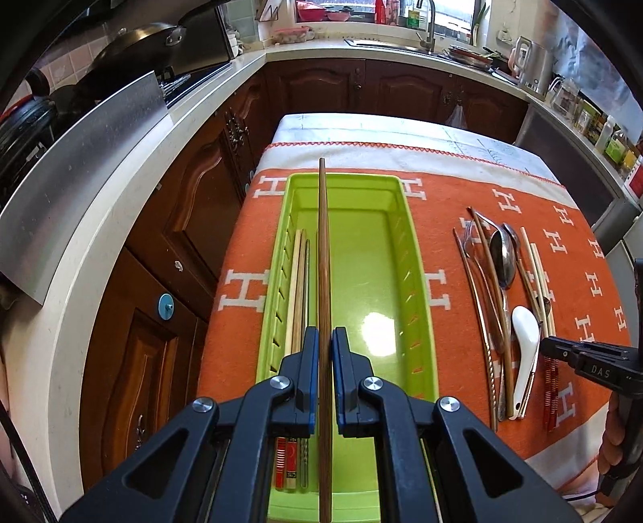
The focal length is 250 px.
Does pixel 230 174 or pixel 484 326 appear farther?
pixel 230 174

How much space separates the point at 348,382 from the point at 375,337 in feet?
0.404

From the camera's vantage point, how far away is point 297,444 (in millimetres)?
152

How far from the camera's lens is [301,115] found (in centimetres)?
43.6

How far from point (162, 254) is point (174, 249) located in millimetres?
33

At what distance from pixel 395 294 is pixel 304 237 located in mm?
106

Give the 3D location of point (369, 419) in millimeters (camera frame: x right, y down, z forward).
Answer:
(16, 47, 69)

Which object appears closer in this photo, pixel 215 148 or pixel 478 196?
pixel 478 196

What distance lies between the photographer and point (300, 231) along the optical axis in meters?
0.257

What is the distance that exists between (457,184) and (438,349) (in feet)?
0.812

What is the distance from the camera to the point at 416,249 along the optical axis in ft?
0.622

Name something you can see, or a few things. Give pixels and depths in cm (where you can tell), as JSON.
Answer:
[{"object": "green tray", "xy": [417, 258], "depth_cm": 18.6}, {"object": "pale countertop", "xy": [101, 209]}, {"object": "sink", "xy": [401, 44]}, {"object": "dark wooden chopstick", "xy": [323, 241], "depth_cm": 14.9}]

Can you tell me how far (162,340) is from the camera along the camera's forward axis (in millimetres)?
290

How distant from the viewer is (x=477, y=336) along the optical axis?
19.5 centimetres

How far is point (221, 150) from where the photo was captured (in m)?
0.455

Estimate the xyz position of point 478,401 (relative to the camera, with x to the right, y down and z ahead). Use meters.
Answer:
(0.140, 0.113, 0.163)

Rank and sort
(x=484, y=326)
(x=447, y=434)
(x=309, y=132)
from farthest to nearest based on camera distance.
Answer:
1. (x=309, y=132)
2. (x=484, y=326)
3. (x=447, y=434)

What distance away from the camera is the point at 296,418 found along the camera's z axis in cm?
7.0
